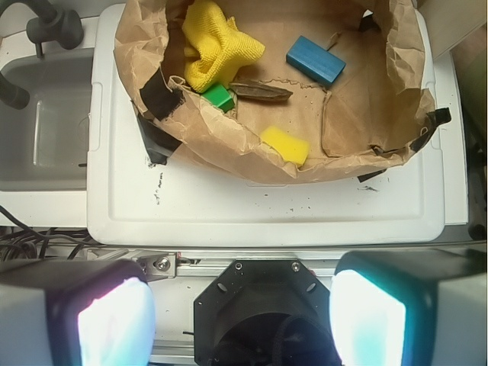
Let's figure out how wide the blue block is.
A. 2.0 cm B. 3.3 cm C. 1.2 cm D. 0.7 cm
B.
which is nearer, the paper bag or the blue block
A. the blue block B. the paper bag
B.
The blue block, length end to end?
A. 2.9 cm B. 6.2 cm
B.
